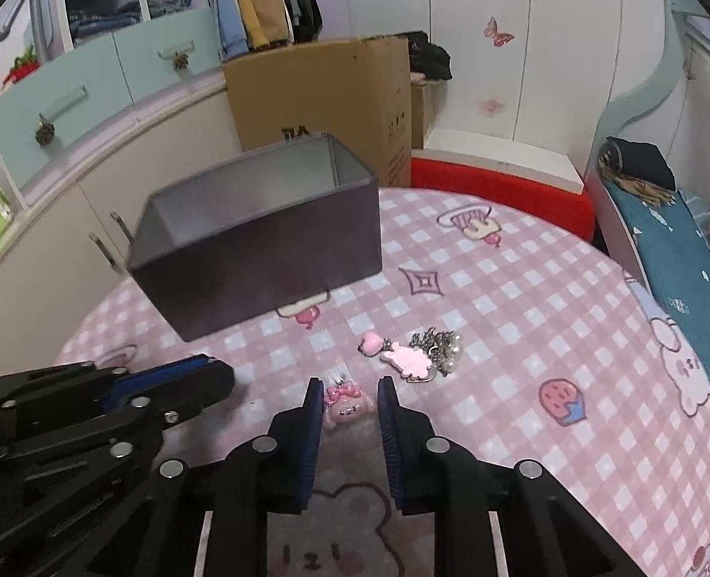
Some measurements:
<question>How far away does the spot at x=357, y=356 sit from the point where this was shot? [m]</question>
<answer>Approximately 0.161 metres.</answer>
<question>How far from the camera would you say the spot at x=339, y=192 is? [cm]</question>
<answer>Approximately 14.9 centimetres.</answer>
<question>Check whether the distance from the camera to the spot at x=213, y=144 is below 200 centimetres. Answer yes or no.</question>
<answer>Yes.</answer>
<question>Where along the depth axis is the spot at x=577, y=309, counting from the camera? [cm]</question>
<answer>Approximately 16.5 centimetres.</answer>
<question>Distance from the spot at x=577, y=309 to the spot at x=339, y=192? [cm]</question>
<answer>Approximately 16.6 centimetres.</answer>
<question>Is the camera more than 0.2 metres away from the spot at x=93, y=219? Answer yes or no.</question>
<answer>Yes.</answer>
